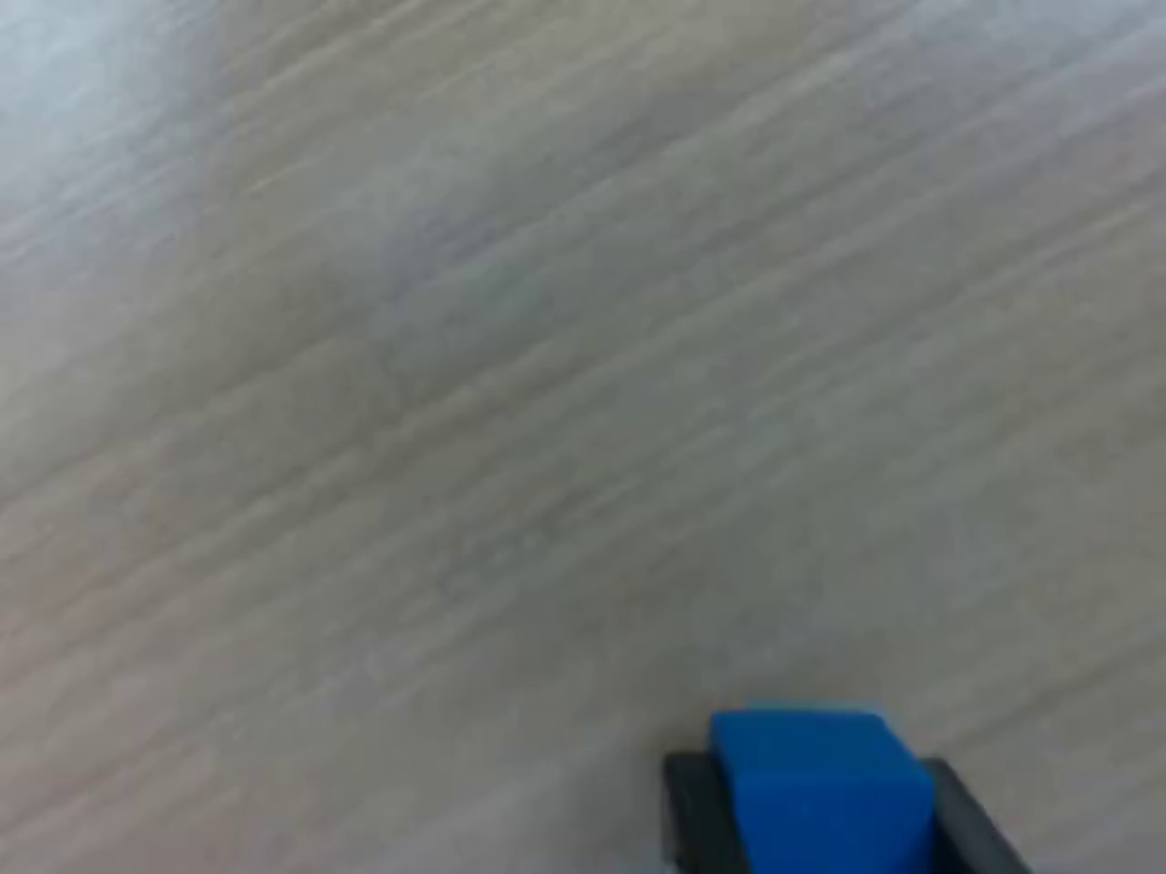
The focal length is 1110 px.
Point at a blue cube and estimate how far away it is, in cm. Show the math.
Pixel: (831, 796)
Opposite edges: (729, 792), (931, 792)
Apparent span = 931 − 729 = 202 px
Actual span ≈ 2.7 cm
Distance = focal length × actual span ÷ apparent span = 1110 × 2.7 ÷ 202 = 14.8 cm
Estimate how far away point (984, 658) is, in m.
0.180
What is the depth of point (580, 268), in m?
0.171
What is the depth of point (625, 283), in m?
0.171
